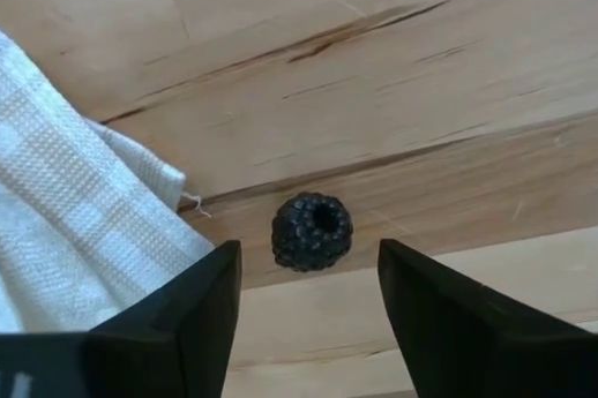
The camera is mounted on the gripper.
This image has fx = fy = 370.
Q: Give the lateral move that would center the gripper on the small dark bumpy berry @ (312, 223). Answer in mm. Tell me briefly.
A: About 1 mm left, I think.
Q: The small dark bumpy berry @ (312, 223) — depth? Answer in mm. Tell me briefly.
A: That's 104 mm.
